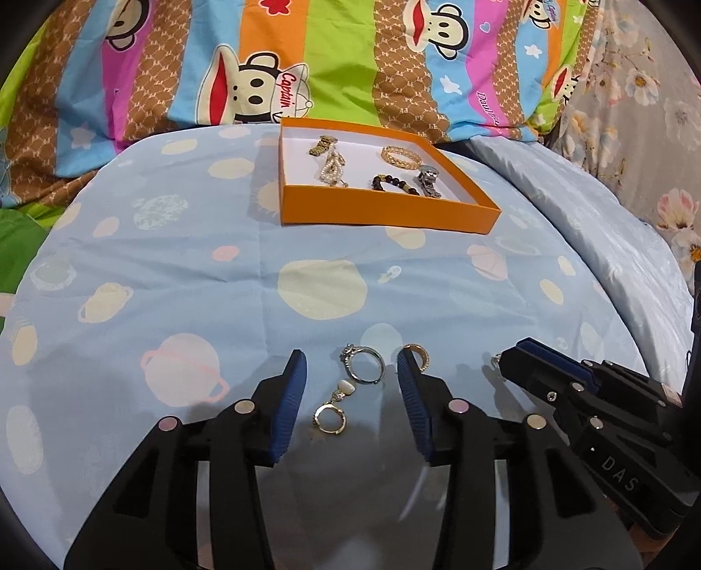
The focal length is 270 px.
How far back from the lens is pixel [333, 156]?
Around 0.268 m.
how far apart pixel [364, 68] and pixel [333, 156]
Around 0.318 m.
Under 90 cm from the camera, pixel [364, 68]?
Yes.
